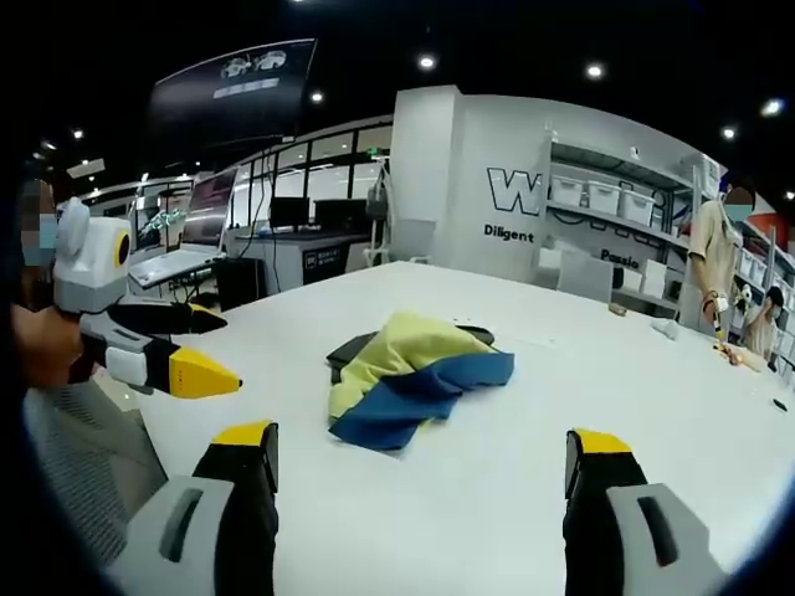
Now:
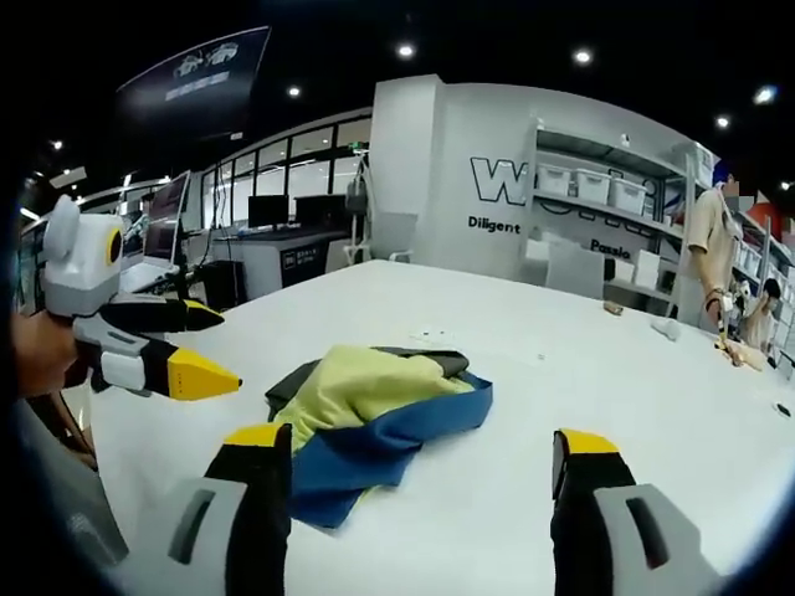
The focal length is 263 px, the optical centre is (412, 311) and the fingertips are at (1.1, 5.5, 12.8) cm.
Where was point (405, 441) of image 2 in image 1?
[452, 385]
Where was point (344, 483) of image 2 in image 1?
[407, 413]
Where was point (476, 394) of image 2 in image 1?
[502, 356]
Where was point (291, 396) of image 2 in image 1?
[351, 357]
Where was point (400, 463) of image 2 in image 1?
[448, 403]
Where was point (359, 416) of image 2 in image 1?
[413, 366]
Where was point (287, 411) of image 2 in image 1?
[352, 367]
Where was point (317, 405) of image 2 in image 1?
[384, 357]
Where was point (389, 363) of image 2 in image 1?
[439, 326]
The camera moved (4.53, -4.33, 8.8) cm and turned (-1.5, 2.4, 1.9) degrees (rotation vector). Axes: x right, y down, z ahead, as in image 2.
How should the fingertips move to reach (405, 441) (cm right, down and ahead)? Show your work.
Same point in image 1: (452, 385)
Lens distortion: too large to triangulate
Depth by eye: about 23.4 cm
Right of the camera: about -0.6 cm
Down from the camera: about 12.7 cm
From the fingertips = (right, down, depth) - fingertips = (-0.6, 12.7, 23.4) - (1.1, 5.5, 12.8) = (-1.7, 7.2, 10.6) cm
Between the fingers? no
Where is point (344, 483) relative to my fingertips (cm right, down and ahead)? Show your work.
Same point in image 1: (407, 413)
Lens distortion: too large to triangulate
Depth by eye: about 18.5 cm
Right of the camera: about -5.8 cm
Down from the camera: about 14.8 cm
From the fingertips = (right, down, depth) - fingertips = (-5.8, 14.8, 18.5) - (1.1, 5.5, 12.8) = (-6.9, 9.3, 5.7) cm
Between the fingers? no
